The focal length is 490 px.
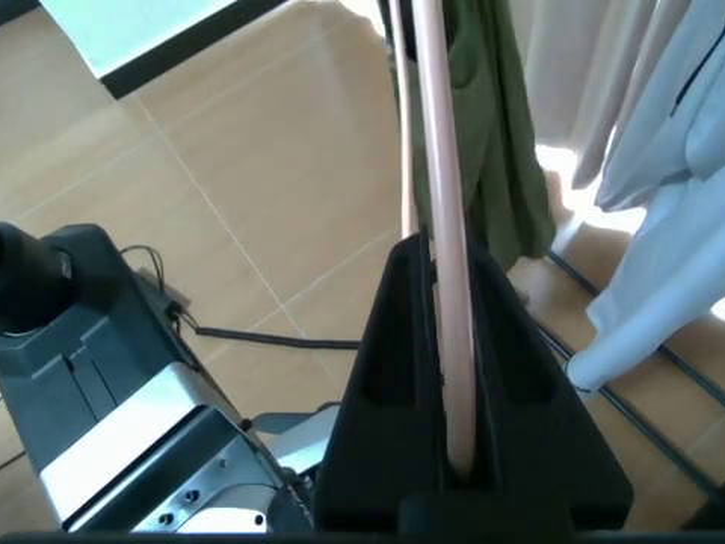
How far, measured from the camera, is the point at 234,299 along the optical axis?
1.287 m

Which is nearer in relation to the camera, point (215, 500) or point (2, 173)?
point (215, 500)

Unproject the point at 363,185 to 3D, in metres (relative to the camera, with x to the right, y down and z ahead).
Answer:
(0.005, -0.236, 1.344)

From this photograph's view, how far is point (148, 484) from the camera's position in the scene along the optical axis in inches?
15.86

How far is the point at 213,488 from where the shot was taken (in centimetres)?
41.1

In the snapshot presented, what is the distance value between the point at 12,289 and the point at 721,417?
1.129m

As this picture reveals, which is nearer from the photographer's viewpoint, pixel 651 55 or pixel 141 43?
pixel 651 55

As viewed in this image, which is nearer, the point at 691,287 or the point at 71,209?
the point at 691,287

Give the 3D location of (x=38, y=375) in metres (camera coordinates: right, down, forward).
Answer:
(-0.287, 0.092, 0.459)

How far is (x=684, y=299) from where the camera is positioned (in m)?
0.415

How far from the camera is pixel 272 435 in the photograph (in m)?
0.863

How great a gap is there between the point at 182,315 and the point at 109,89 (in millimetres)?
943

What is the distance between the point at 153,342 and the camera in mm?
449

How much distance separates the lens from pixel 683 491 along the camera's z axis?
86.4 cm

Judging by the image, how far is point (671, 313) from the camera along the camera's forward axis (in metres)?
0.442

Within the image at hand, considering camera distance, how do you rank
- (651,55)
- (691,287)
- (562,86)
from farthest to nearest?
(562,86) → (651,55) → (691,287)

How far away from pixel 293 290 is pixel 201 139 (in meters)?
0.651

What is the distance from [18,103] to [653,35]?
206.5 cm

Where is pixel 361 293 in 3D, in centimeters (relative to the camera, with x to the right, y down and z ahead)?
(0.1, 5.4, 120.4)

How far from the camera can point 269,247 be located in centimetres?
133.4

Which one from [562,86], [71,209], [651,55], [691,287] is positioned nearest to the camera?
[691,287]

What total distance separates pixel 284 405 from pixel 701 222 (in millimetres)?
945

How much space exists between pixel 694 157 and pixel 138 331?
1.784ft
